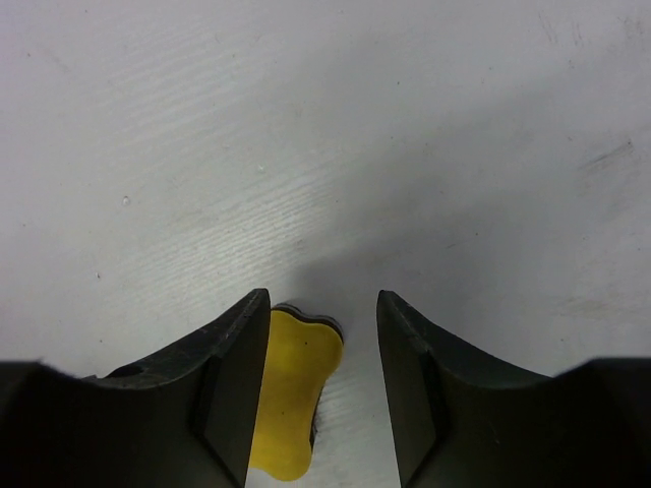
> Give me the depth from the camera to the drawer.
The camera can't see the drawer from here.
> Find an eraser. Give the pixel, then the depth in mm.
(295, 390), 166 millimetres
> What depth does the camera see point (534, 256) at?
174 millimetres
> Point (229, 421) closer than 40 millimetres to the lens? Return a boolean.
false
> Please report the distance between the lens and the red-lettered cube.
I don't see the red-lettered cube anywhere in the frame.
